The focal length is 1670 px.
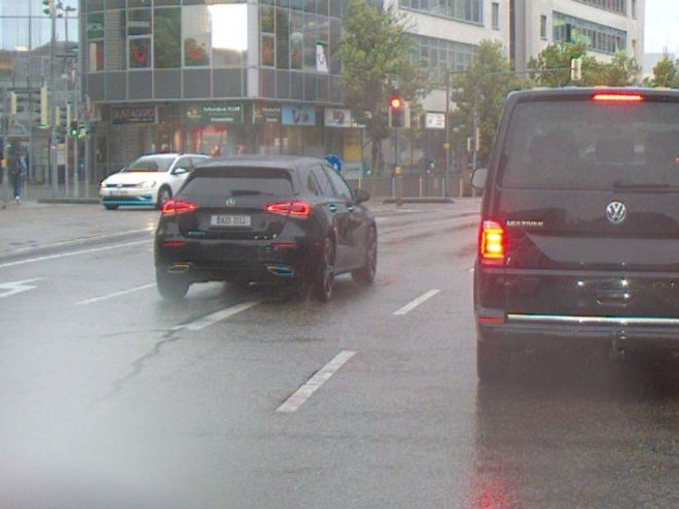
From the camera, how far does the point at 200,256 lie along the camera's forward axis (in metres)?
16.6

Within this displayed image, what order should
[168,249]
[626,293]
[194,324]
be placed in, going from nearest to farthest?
1. [626,293]
2. [194,324]
3. [168,249]

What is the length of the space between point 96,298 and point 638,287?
8.39 m

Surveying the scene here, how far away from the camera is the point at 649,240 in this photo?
1055cm

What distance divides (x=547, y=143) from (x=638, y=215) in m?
0.73

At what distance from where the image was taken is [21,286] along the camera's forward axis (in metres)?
19.2

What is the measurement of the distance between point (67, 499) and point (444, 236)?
385 cm

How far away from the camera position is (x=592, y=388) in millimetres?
10631

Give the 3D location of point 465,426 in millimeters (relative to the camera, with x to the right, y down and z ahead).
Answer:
(805, 1044, 10675)

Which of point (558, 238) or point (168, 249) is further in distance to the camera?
point (168, 249)

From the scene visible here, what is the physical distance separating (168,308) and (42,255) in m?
8.58

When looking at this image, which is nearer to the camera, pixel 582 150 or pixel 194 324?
pixel 582 150

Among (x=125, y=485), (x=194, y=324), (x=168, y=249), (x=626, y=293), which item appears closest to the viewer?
(x=125, y=485)

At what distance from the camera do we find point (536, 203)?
10639mm

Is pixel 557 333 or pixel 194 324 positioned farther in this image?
pixel 194 324

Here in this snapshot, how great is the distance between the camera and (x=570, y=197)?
34.8ft

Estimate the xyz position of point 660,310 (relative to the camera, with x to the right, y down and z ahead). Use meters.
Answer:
(2.04, 0.35, 10.55)

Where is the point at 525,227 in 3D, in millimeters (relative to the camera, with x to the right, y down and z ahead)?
(1187, -168, 10634)

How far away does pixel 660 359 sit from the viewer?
34.7ft

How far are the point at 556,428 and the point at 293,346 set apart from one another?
345cm

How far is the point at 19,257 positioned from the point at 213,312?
8475 mm

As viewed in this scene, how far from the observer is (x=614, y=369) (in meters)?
10.6

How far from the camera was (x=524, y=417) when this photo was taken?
34.6ft
